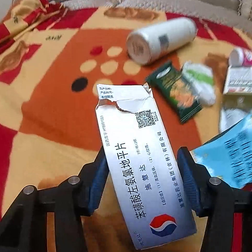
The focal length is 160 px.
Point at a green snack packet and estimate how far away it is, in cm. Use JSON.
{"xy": [176, 92], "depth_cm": 21.1}
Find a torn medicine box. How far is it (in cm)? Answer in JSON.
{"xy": [141, 163], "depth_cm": 9.6}
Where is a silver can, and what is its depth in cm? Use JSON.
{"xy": [160, 39], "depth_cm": 24.6}
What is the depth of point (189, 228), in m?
0.083
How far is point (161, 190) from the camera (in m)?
0.092
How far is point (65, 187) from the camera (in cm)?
6.8
